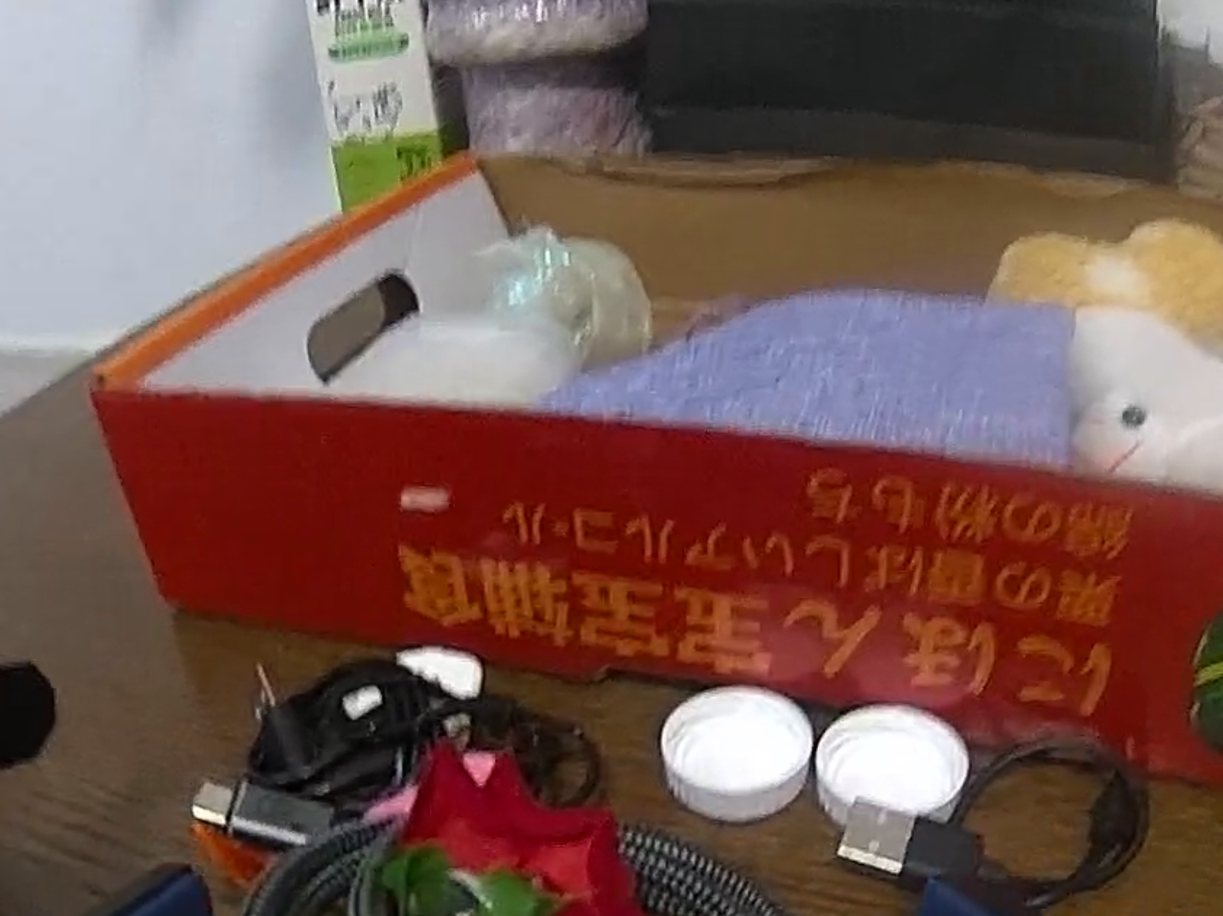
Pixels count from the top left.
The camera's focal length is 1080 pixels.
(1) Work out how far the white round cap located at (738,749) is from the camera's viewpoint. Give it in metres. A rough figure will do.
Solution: 0.21 m.
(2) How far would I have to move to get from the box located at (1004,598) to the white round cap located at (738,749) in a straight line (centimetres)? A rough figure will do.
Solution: 6 cm.
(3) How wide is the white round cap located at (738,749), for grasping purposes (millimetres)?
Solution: 29 mm.
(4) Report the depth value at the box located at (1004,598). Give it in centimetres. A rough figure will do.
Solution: 19 cm.
